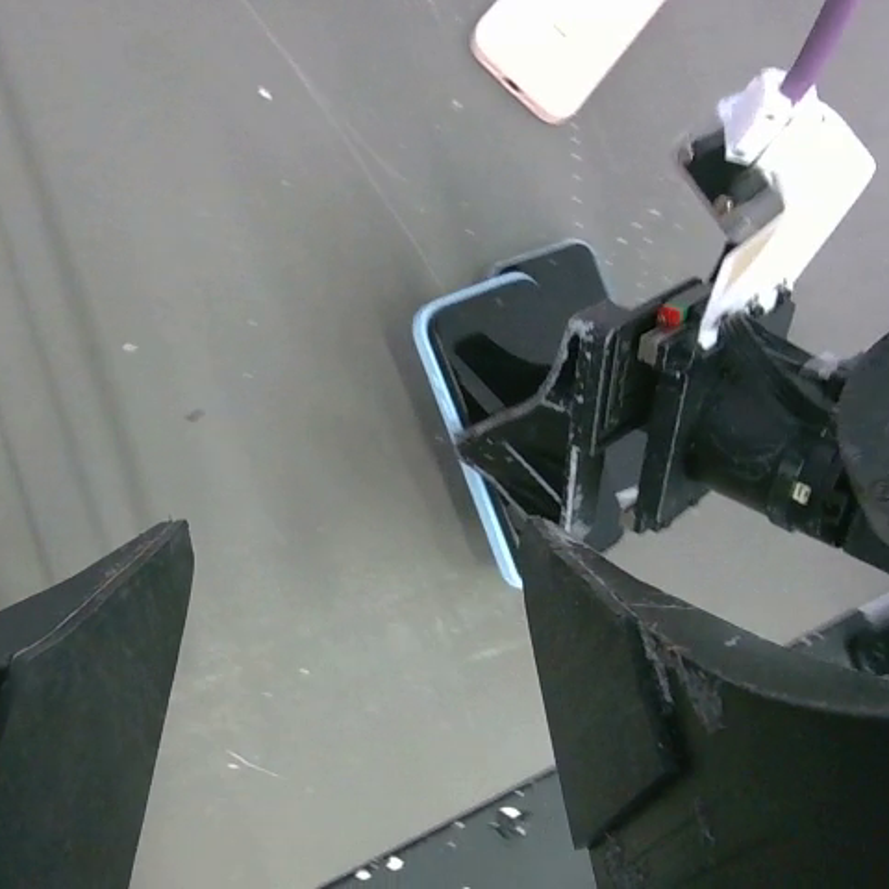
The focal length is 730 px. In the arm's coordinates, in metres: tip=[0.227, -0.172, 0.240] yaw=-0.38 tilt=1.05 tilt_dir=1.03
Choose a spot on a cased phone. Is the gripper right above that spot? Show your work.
Cased phone: pixel (550, 50)
Going straight down, the gripper lands at: (240, 554)
Error right in the image ≈ 0.175 m
Error up in the image ≈ 0.299 m
Image right, in the arm's axes = (cos(yaw), sin(yaw)) = (cos(-0.38), sin(-0.38)) = (0.929, -0.371)
Image up, in the arm's axes = (-sin(yaw), cos(yaw)) = (0.371, 0.929)
Move = error right × image right + error up × image up = 0.175 × (0.929, -0.371) + 0.299 × (0.371, 0.929) = (0.274, 0.213) m
Goal = tip + move = (0.227, -0.172) + (0.274, 0.213) = (0.501, 0.041) m
Distance to move = √(0.274² + 0.213²) = 0.347 m
Lined up (within 0.02 m)? 0.347 ≥ 0.02, so no
